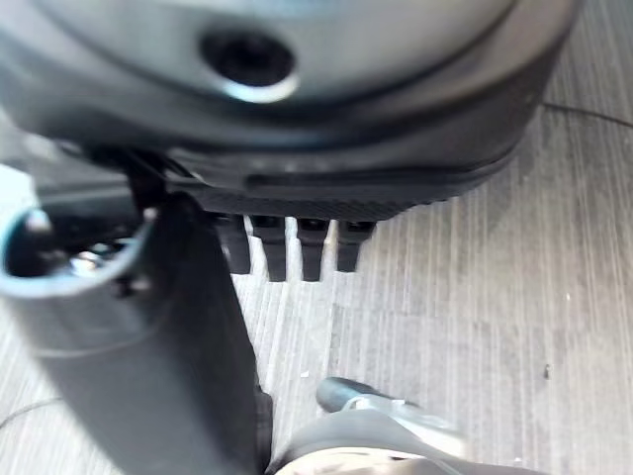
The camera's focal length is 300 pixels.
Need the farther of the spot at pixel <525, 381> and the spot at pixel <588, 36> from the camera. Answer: The spot at pixel <588, 36>.
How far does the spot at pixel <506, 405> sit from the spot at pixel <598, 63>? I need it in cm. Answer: 76.6 cm.
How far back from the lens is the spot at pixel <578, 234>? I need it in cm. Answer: 59.9 cm.
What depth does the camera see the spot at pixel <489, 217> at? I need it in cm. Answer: 64.7 cm.
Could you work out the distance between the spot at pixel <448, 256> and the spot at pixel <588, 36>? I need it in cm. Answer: 61.2 cm.
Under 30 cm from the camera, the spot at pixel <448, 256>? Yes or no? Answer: No.
